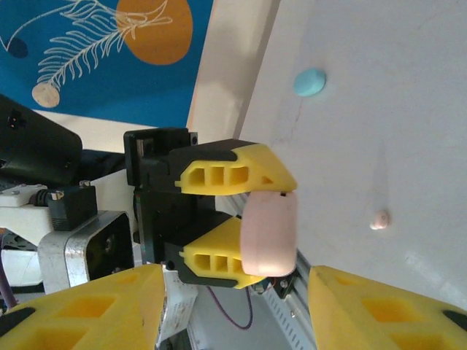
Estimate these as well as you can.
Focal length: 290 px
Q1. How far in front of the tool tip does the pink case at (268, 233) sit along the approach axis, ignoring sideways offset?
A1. ~40 mm

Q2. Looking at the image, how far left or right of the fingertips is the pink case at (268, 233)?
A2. 15 mm to the right

